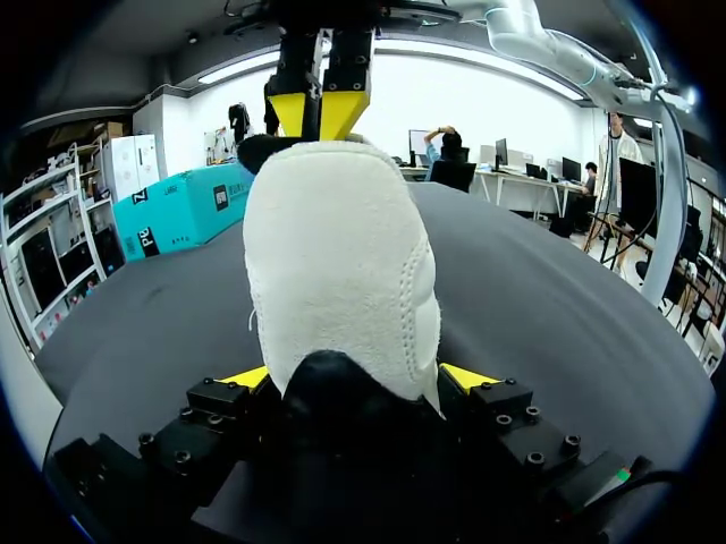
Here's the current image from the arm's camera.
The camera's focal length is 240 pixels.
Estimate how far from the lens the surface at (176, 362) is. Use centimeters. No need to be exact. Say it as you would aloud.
Fourteen centimetres.
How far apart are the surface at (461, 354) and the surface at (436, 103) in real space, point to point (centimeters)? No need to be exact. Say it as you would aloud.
Three hundred fifty-nine centimetres.
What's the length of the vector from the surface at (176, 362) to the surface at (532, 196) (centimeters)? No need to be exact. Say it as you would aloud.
Four hundred fifty-four centimetres.
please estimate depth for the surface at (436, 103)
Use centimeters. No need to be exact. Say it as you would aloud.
Two hundred fifty-six centimetres.
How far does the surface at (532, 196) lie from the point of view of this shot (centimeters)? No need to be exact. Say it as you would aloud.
Three hundred fifteen centimetres.
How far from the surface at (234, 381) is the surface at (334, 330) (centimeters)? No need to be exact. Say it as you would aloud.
Five centimetres.
